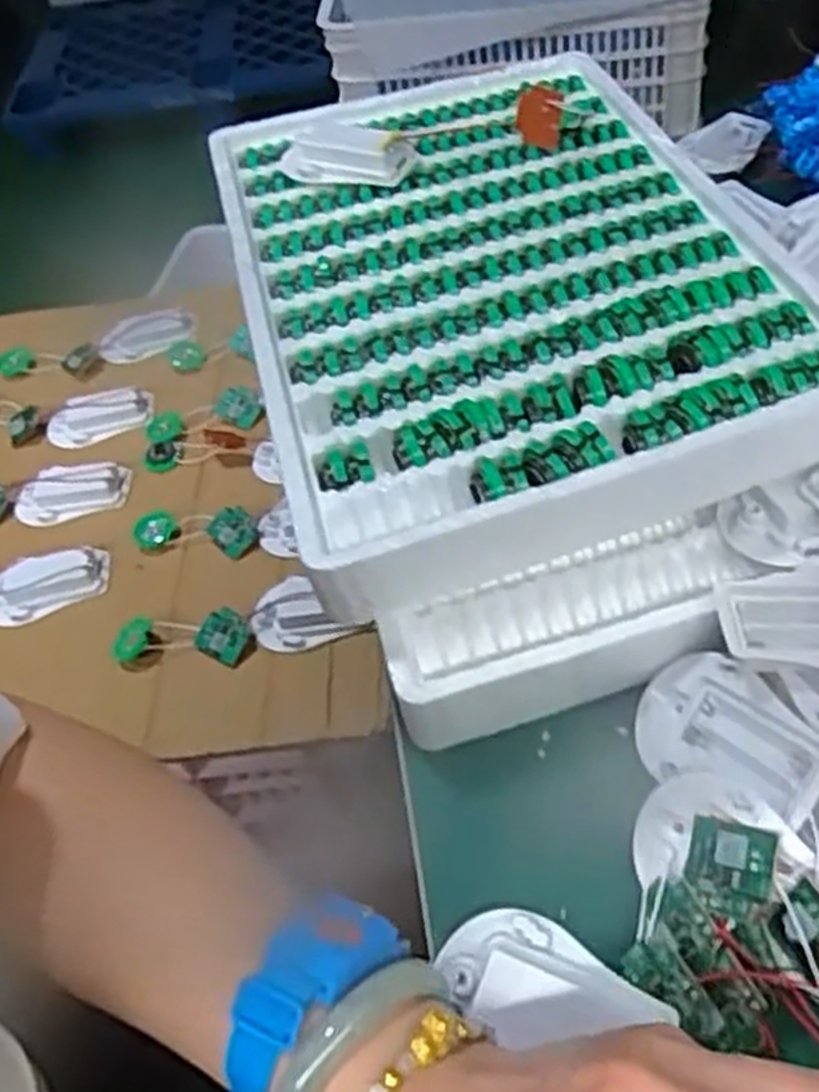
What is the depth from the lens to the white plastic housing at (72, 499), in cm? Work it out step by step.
Opposite edges: (12, 509), (132, 475)
Actual size across the line of sight ≈ 9.0 cm
Size in the image = sqrt((132 - 12)^2 + (509 - 475)^2) = 125 px
Focal length ≈ 950 px
Distance = focal length * actual size / size in the image = 950 * 9.0 / 125 = 68.4 cm
